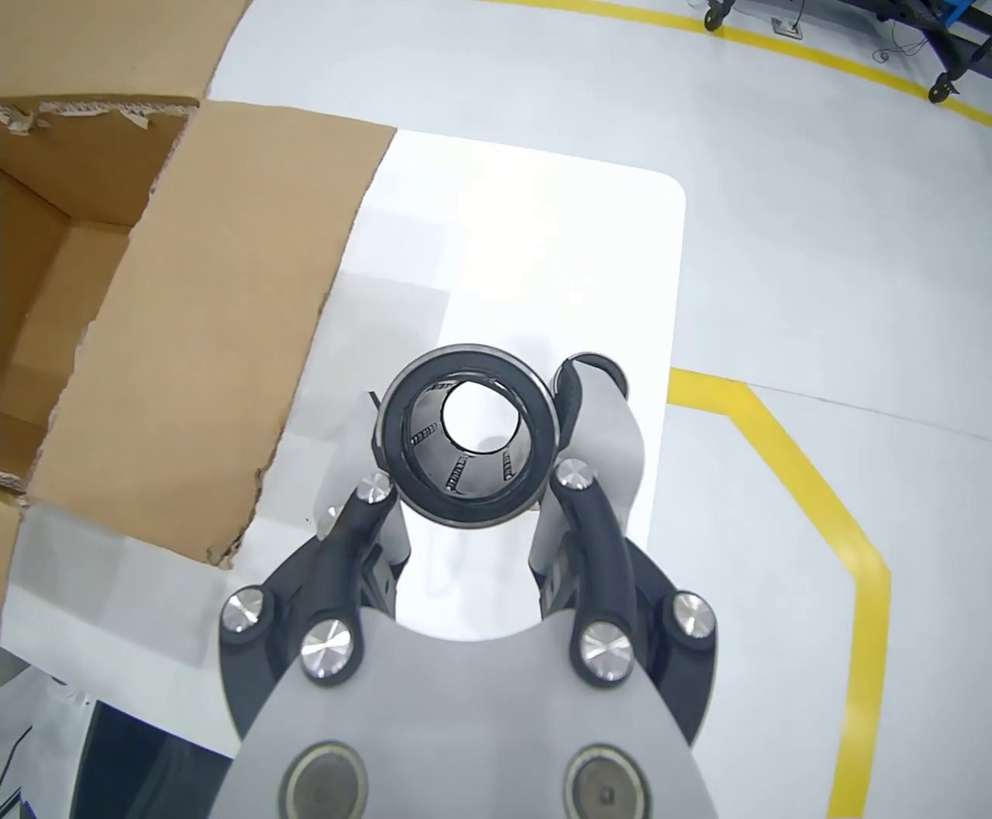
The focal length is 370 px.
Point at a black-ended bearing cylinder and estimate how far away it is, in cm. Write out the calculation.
Pixel: (459, 487)
Edges: (437, 521), (495, 348)
Apparent span = √((495 - 437)² + (521 - 348)²) = 182 px
True span ≈ 5.0 cm
Distance = focal length × true span / apparent span = 370 × 5.0 / 182 = 10.2 cm
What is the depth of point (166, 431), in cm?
15.5
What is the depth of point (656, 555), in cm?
81.8
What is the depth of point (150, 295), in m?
0.17
